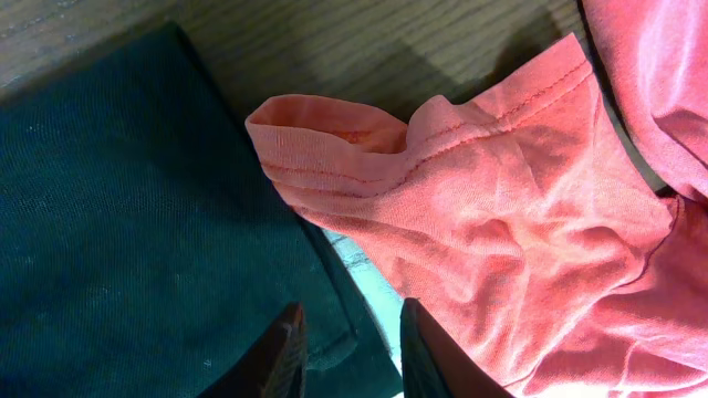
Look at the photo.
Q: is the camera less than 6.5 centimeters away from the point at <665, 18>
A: No
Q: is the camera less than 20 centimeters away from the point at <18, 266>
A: Yes
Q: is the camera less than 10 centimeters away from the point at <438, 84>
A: No
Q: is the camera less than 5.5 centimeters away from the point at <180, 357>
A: No
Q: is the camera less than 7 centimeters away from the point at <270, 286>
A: No
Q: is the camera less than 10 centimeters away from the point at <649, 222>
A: No
